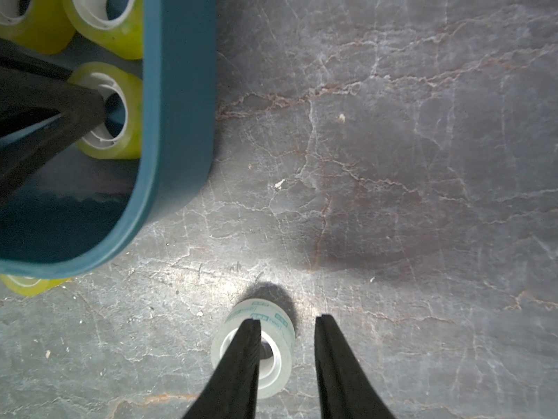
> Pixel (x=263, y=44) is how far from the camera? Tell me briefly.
Depth: 12.4 centimeters.
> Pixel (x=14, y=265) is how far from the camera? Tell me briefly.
Depth: 8.7 centimeters.
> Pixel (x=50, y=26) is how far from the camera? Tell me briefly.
Depth: 13.0 centimeters.
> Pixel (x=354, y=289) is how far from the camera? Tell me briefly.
Depth: 13.5 centimeters.
